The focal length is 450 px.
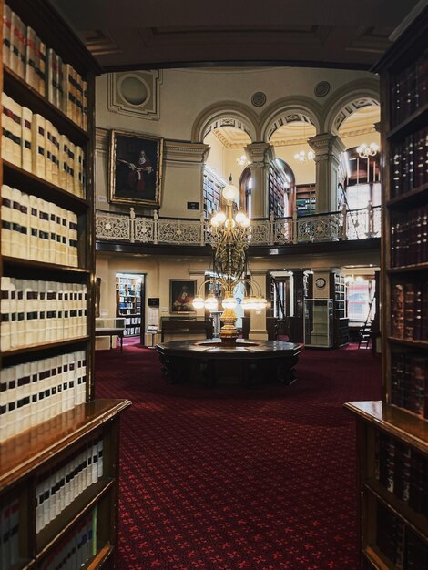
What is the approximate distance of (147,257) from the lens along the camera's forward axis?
47.6 feet

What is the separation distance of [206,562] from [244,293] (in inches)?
262

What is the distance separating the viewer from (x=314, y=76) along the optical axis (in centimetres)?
1420

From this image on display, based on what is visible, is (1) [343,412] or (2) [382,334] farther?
(1) [343,412]

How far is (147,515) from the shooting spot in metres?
3.03

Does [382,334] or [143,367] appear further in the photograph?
[143,367]

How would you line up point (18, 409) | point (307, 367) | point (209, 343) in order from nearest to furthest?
point (18, 409) < point (209, 343) < point (307, 367)

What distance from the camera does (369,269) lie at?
16.4 meters

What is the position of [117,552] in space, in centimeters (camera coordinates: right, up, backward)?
(-52, -144, -245)

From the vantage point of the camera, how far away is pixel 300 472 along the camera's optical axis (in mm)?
3768

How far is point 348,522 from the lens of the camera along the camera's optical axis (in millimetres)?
2930

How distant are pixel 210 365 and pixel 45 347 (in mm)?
5191

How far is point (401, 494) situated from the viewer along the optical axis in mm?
2205

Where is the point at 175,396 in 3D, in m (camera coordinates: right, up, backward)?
(-0.57, -1.64, -6.67)

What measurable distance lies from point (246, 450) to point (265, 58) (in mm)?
3372

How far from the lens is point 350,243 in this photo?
12.5m

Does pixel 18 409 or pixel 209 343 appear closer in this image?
pixel 18 409

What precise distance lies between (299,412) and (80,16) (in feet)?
15.8

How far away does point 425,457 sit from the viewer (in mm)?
1864

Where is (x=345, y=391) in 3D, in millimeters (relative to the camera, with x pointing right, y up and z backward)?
(2053, -1669, -7094)

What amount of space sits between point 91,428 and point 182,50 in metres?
2.57

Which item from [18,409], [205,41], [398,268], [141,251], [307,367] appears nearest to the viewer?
[18,409]

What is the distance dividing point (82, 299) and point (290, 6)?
6.79 feet
